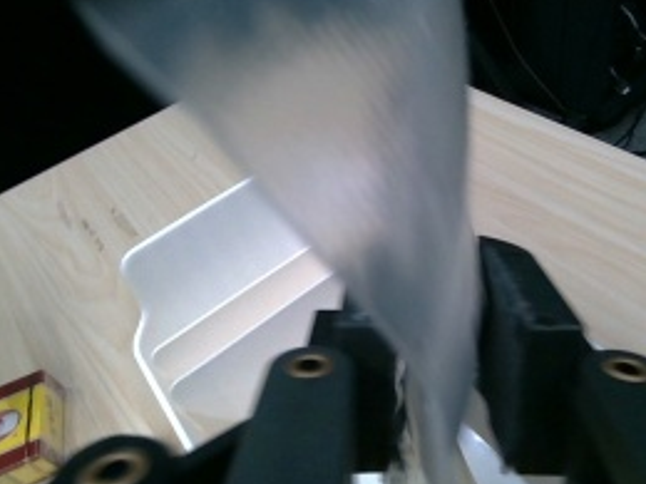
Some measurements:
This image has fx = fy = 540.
If you measured straight from the surface at x=6, y=326 to the surface at x=127, y=98 with a ruler, what would you get? No need to be exact. Answer: 80 cm
How far back from the lens is the surface at x=150, y=202? No need to be exact. Answer: 48 cm
Is the surface at x=249, y=383 in excess of 20 cm from the lens? Answer: Yes
Find which of the surface at x=527, y=234 and the surface at x=175, y=237 lies farther from the camera. Answer: The surface at x=527, y=234
camera to the surface at x=127, y=98 distance pls
No need to be exact. Answer: 112 cm
How much distance separates the camera from the surface at x=6, y=326? No need to be exact. Answer: 41 cm
What's the depth to the surface at x=167, y=358? No need to be exact. Answer: 28 cm
